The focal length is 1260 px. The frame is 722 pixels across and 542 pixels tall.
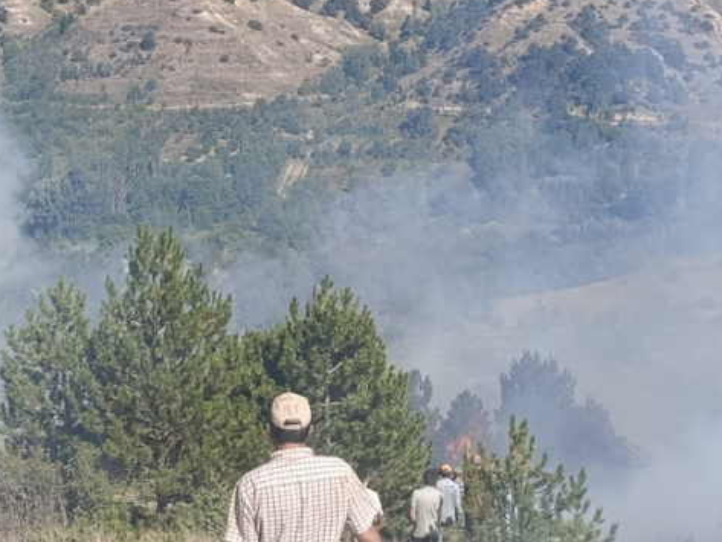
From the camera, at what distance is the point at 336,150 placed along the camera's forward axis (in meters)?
59.0

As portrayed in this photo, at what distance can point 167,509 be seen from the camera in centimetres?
1342

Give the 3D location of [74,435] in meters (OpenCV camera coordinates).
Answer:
(-3.36, 1.93, 14.60)

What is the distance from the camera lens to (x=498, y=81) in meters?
67.2

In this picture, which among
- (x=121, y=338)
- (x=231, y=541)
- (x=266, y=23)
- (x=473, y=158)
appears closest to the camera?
(x=231, y=541)

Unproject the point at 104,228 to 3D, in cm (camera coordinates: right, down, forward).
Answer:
(-942, -157, 4582)

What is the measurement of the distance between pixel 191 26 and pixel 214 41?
7.32 feet

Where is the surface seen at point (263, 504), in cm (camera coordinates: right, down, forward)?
(-32, 75, 405)

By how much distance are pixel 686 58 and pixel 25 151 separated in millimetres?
34869

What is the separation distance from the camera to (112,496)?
44.2 feet

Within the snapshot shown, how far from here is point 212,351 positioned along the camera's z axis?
1457 centimetres

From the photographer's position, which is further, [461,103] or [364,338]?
[461,103]

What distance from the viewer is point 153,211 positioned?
161 ft

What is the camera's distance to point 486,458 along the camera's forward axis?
1319cm

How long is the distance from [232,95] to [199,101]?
2.12 meters

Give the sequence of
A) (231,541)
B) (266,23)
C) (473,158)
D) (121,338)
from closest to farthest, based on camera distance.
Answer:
(231,541) → (121,338) → (473,158) → (266,23)

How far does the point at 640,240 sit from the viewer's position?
52876mm

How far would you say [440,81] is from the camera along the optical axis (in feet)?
227

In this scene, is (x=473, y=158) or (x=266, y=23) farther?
(x=266, y=23)

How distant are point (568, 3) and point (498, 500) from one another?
63234 mm

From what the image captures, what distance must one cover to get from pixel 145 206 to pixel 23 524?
3706cm

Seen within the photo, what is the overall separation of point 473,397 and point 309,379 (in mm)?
19496

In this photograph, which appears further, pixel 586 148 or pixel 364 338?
pixel 586 148
